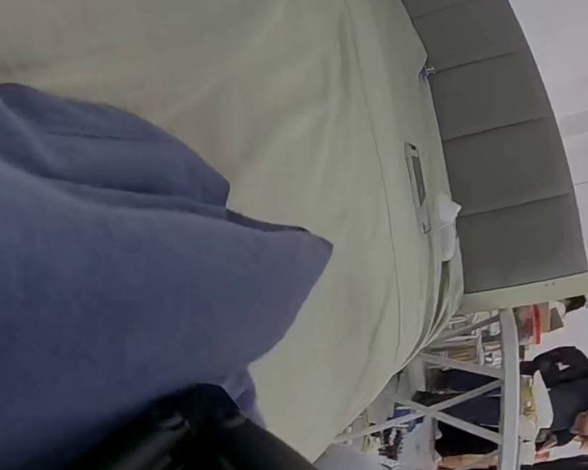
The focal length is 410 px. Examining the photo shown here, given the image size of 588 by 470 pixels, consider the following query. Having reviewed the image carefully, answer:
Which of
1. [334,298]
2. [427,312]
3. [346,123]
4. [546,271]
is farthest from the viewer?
[546,271]

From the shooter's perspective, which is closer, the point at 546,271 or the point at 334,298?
the point at 334,298

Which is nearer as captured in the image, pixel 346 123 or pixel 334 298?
pixel 334 298

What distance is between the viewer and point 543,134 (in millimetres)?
779

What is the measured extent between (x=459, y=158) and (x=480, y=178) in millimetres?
60

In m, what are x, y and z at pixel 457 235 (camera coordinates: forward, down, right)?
(0.850, 0.005, 0.350)

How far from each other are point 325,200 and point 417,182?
1.317 feet

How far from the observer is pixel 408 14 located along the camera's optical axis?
895 millimetres

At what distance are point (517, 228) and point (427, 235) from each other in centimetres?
29.5

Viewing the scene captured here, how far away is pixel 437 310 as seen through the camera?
0.672 meters

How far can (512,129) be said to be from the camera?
0.805 meters

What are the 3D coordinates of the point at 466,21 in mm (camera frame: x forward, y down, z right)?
(840, -475, 425)

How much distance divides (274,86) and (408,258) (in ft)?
1.074

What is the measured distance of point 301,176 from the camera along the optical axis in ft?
0.863

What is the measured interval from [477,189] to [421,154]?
0.206 meters

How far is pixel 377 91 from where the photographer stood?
1.699 feet

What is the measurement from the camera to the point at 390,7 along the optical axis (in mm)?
788

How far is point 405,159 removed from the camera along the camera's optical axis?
0.607 metres

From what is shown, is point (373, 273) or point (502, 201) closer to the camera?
point (373, 273)

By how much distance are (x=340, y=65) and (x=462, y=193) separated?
0.567 m

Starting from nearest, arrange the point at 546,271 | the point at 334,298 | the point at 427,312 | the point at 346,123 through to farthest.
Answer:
the point at 334,298, the point at 346,123, the point at 427,312, the point at 546,271

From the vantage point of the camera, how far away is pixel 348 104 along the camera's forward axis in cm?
38.0

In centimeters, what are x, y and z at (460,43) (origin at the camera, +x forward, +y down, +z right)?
(84.6, -41.8, 40.0)
